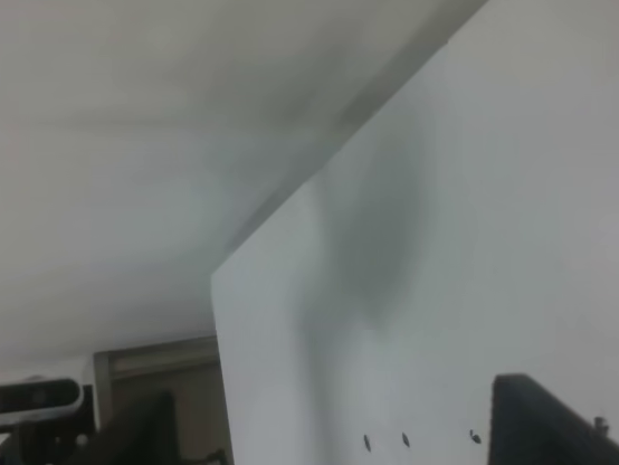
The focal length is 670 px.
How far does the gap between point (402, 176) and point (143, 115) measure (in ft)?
0.60

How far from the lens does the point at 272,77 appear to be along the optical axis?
445mm

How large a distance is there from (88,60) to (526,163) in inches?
9.88

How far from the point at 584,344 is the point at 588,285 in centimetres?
2.4

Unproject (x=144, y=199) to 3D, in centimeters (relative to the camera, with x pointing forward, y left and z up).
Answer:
(60.4, 14.8, 3.0)

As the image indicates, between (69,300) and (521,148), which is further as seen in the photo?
(69,300)

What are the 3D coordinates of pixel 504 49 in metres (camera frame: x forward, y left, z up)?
(0.338, -0.096, 0.090)

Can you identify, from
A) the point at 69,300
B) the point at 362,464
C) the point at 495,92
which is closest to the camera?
the point at 495,92

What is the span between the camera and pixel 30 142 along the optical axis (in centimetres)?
47.7

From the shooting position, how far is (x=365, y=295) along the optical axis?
0.45m

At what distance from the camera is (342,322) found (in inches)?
19.16

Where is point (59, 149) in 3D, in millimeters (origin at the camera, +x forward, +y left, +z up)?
(492, 181, 60)

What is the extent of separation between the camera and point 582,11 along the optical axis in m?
0.29

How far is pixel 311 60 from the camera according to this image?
435mm

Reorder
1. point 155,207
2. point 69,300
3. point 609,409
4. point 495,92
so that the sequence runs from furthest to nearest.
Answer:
1. point 69,300
2. point 155,207
3. point 495,92
4. point 609,409

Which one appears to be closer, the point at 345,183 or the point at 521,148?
the point at 521,148

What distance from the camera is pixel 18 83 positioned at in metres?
0.41

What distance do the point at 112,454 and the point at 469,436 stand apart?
287 millimetres

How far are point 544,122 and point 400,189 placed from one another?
0.13 m

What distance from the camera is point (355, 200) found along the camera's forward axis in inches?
18.84

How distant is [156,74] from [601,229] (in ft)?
0.90

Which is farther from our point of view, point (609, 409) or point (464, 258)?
point (464, 258)

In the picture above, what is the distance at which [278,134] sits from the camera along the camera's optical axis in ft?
1.73
